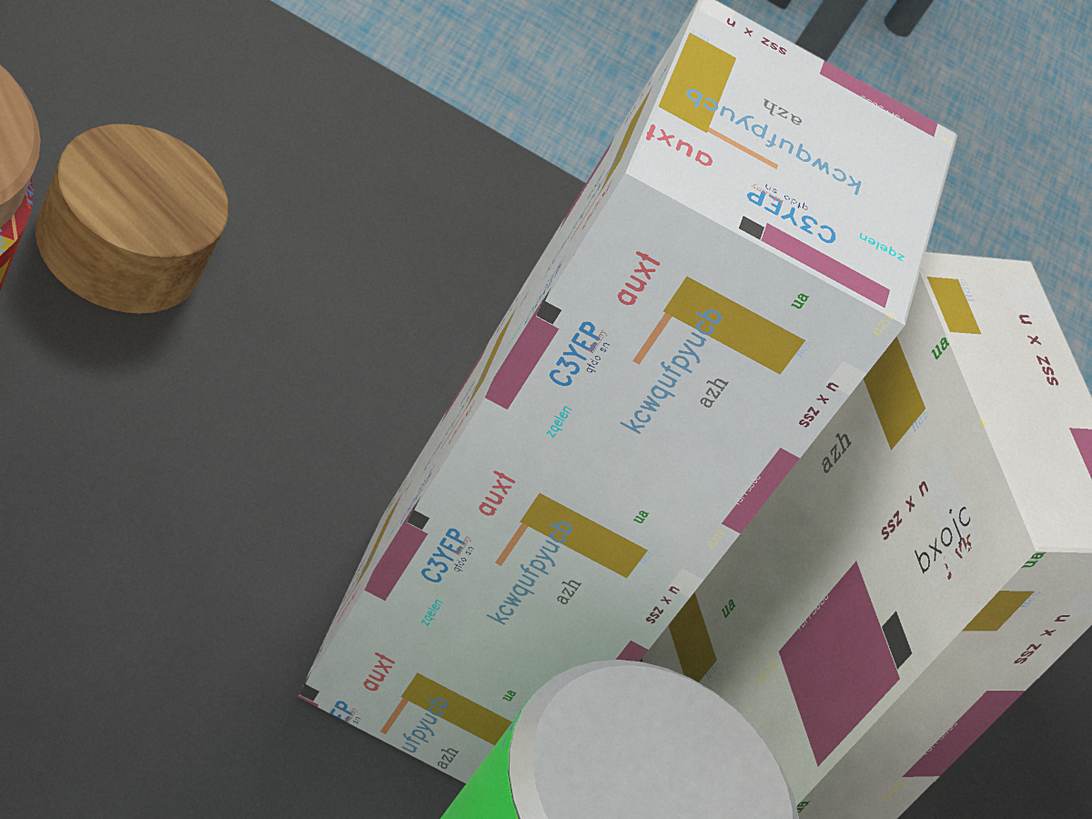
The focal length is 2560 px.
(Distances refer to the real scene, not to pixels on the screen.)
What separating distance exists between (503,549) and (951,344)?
0.121m

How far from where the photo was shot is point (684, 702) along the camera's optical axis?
1.988 feet

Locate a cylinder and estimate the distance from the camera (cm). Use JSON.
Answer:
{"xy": [131, 218], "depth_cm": 74.5}

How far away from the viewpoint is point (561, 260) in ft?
1.940

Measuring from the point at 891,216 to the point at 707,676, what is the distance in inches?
7.59

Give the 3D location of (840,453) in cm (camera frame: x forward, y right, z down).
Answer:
(66.9, 7.7, 1.2)

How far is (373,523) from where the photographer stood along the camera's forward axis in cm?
74.7

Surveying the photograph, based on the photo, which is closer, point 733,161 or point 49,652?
point 733,161

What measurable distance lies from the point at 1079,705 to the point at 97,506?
1.053ft

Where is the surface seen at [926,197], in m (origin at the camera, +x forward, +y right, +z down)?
(0.584, 0.087, -0.048)

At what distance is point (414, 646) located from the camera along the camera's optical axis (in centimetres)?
67.0

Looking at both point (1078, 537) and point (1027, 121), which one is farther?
point (1027, 121)

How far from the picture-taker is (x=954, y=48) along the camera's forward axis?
7.785 feet

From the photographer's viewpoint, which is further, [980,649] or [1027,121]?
[1027,121]

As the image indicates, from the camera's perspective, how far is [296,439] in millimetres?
755

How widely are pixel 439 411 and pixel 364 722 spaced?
0.123 meters

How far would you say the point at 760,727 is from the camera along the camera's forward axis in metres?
0.697

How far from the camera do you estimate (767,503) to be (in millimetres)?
699
